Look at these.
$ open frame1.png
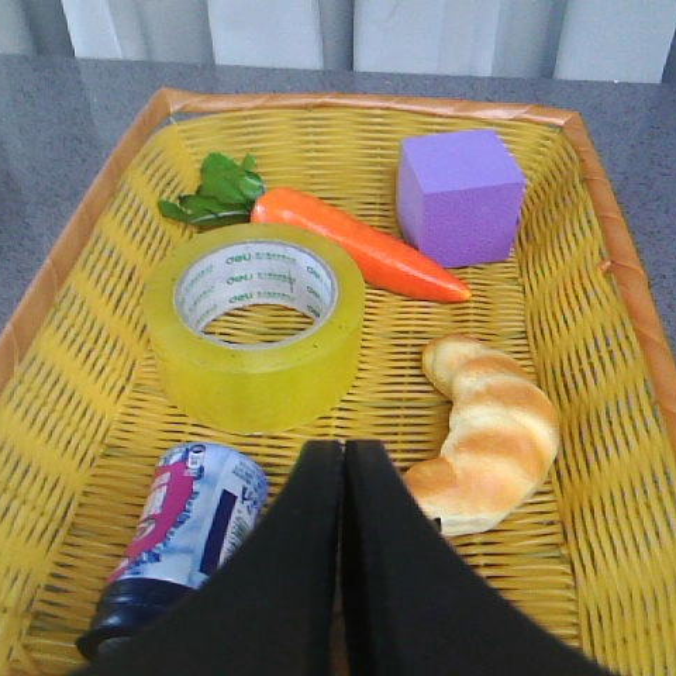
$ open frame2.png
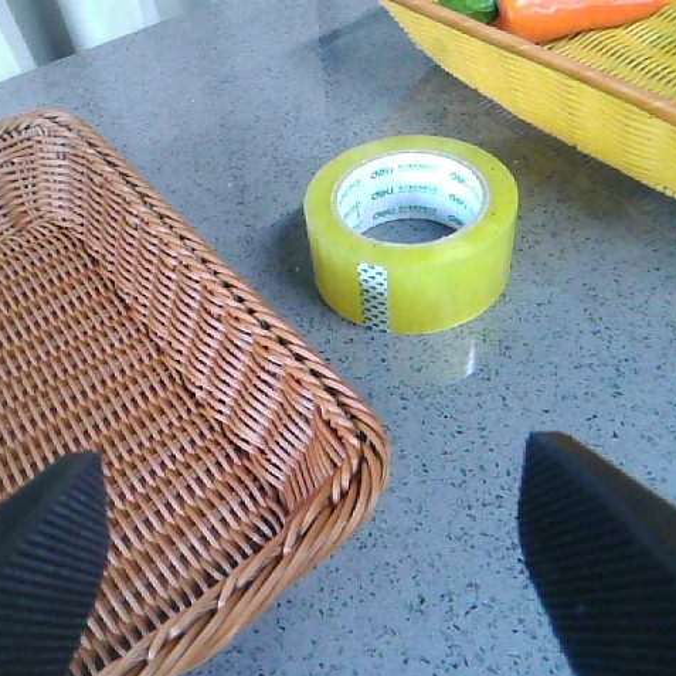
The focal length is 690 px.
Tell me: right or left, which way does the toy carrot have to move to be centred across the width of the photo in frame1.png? right
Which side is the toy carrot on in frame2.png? right
